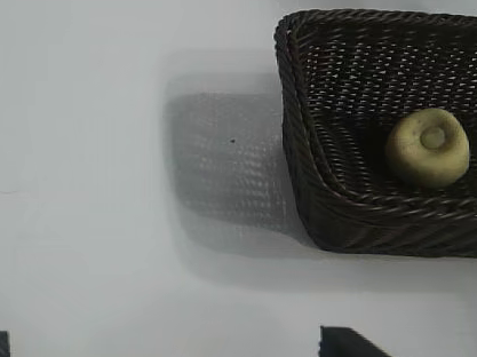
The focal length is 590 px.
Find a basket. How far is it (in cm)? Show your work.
Location: (359, 69)
Edge pixels: (401, 13), (401, 254)
Span in the image = 254 - 13 = 241 px
Physical span: about 18.6 cm
Distance = focal length * physical span / span in the image = 590 * 18.6 / 241 = 45.5 cm
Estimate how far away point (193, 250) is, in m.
0.433
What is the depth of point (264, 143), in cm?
50.7
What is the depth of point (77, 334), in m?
0.383
